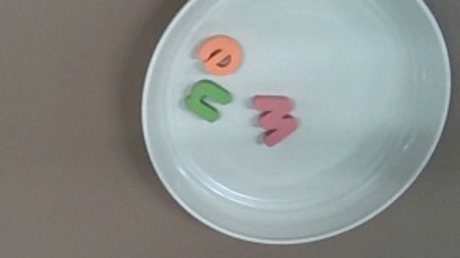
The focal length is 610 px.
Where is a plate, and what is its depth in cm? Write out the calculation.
Pixel: (337, 38)
Endpoints: (143, 96), (448, 96)
Apparent size = 448 - 143 = 305 px
Physical size: about 19.6 cm
Distance from the camera = focal length * physical size / apparent size = 610 * 19.6 / 305 = 39.2 cm
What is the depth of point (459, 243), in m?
0.46
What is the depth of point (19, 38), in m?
0.39
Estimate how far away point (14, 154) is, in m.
0.42
